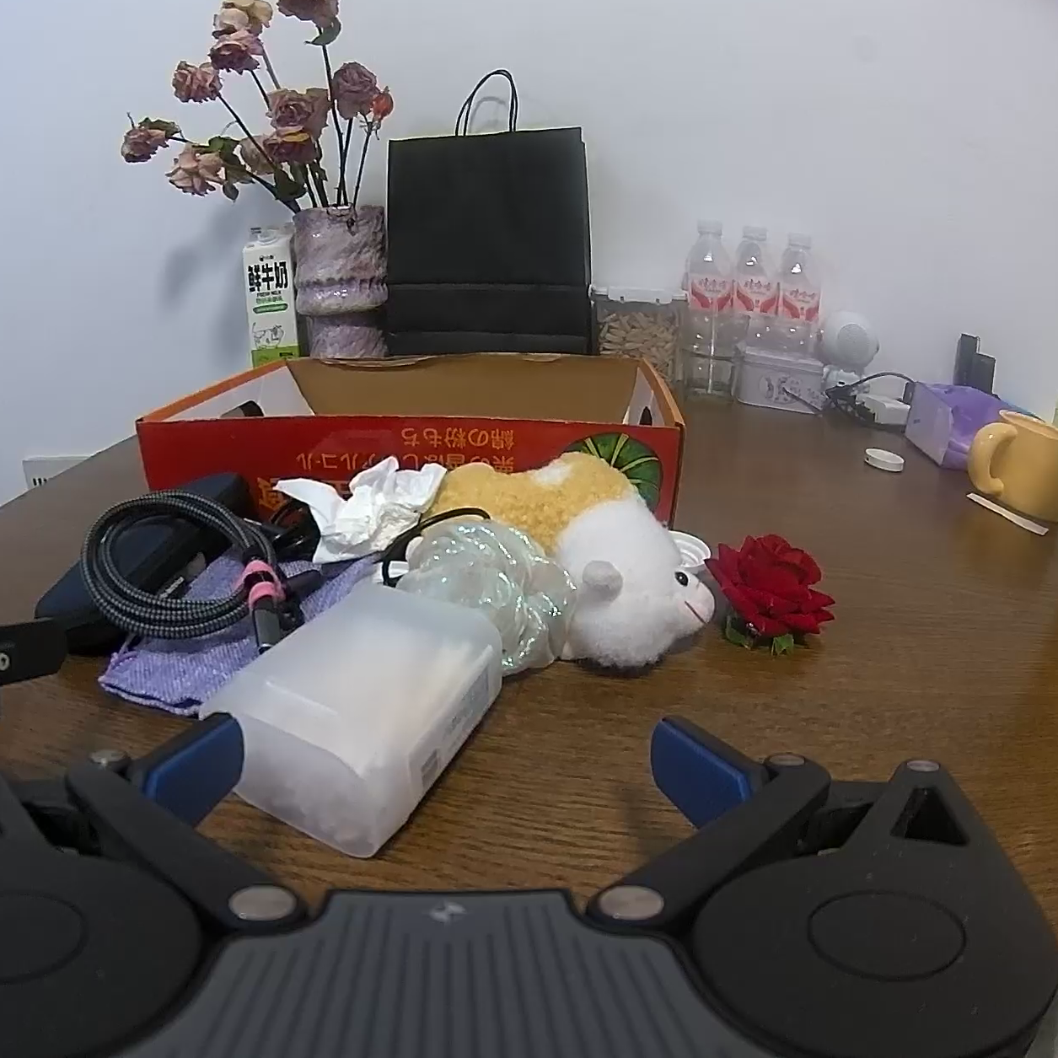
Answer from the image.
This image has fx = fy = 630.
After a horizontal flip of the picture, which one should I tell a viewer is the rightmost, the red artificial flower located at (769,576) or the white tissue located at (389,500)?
The white tissue.

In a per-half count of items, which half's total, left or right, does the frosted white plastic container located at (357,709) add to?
Left.

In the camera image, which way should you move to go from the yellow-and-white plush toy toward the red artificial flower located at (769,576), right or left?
Right.

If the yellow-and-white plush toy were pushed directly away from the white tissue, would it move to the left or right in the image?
Right.

